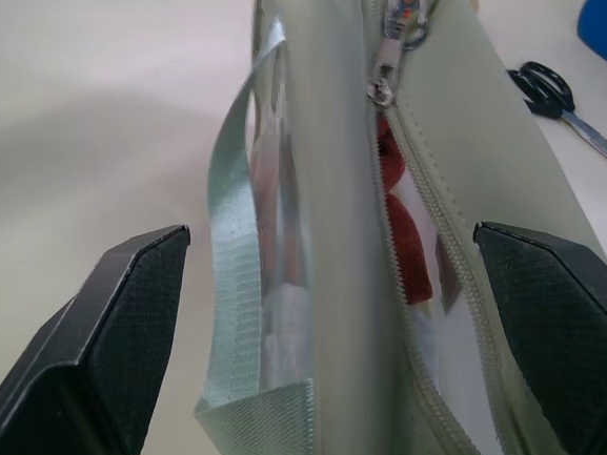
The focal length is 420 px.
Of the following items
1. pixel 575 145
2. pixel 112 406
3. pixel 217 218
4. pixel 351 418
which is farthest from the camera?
pixel 575 145

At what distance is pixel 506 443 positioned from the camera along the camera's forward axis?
90 mm

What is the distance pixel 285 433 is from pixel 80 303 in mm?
52

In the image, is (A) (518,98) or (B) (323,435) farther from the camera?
(A) (518,98)

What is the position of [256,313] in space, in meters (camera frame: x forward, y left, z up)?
(0.143, 0.016, -0.030)

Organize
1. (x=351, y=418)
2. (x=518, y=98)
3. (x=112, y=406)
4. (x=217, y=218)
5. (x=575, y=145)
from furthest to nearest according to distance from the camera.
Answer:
(x=575, y=145)
(x=217, y=218)
(x=518, y=98)
(x=351, y=418)
(x=112, y=406)

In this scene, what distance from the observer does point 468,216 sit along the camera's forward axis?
0.337 ft

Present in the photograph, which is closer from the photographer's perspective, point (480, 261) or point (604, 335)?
point (604, 335)

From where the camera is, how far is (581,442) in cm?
6.7

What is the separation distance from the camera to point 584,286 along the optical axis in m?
0.07

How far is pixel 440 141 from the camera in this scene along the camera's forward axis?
0.11m

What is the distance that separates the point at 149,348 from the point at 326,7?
9.1 cm

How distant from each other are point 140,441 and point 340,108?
0.253ft

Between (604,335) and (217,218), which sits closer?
(604,335)

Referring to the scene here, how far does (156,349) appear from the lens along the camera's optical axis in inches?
3.00

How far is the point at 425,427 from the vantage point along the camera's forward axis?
0.290ft

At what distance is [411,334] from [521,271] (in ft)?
0.09

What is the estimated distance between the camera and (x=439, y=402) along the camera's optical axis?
0.298 feet

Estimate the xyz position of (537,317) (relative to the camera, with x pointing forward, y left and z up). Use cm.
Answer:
(7.7, -4.3, -1.7)

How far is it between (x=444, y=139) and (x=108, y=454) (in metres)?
0.10

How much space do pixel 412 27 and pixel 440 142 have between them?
37mm

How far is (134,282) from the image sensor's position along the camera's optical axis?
0.07 m

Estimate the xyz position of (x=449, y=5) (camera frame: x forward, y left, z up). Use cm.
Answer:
(12.3, -4.4, 6.7)
